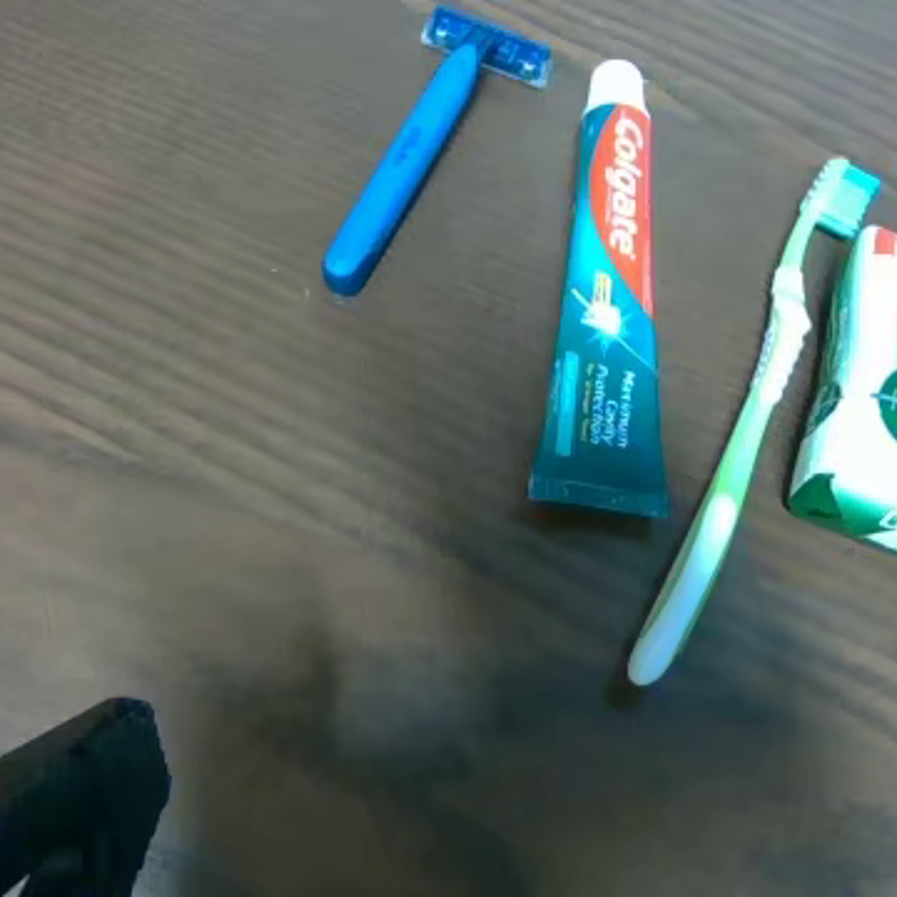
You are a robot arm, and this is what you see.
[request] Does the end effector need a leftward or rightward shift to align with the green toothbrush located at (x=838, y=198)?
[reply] Right
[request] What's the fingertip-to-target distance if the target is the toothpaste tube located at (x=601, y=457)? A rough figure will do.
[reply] ~11 centimeters
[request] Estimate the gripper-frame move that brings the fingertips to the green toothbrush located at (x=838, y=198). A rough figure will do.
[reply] Right 10 centimeters; up 3 centimeters; forward 19 centimeters
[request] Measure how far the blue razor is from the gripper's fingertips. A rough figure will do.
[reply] ~23 centimeters
